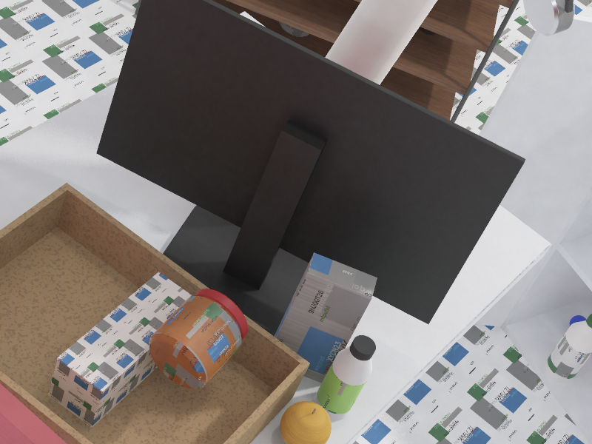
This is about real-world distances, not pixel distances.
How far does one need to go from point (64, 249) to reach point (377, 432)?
1.08m

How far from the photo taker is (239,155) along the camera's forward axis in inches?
71.92

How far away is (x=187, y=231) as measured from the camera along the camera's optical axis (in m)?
1.96

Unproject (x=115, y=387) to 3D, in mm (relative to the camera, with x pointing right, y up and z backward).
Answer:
(-214, -195, -1679)

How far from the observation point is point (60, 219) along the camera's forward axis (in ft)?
6.19

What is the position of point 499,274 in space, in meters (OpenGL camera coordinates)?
(0.302, -0.077, -2.110)

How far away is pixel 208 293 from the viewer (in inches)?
67.45

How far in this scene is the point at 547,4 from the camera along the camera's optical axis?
6.613 ft

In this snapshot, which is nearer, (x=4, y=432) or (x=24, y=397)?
(x=4, y=432)

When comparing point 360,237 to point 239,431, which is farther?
point 360,237

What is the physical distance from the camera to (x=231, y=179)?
185.6 cm

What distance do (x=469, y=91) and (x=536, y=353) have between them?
2.247 ft

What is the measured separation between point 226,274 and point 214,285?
3.0cm

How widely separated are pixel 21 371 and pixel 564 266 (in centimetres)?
155.8

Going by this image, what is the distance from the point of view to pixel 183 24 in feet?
5.68

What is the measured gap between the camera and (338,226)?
183.9 centimetres

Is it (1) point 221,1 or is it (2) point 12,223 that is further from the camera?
(1) point 221,1

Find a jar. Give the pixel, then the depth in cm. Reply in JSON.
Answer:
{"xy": [198, 338], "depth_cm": 166.5}
